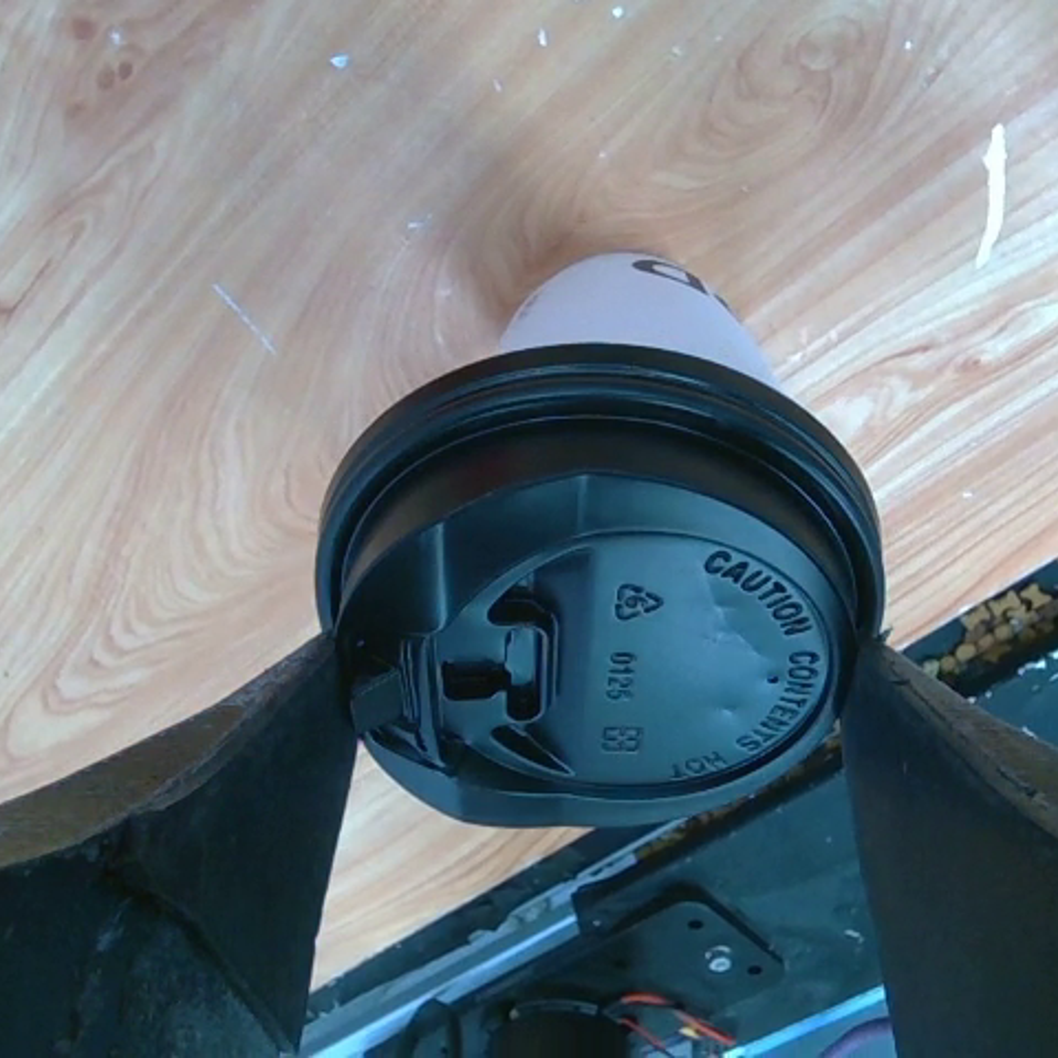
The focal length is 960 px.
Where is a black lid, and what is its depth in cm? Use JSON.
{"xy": [598, 556], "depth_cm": 12.6}
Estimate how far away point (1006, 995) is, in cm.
8.6
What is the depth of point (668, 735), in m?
0.148
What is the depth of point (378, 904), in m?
0.387
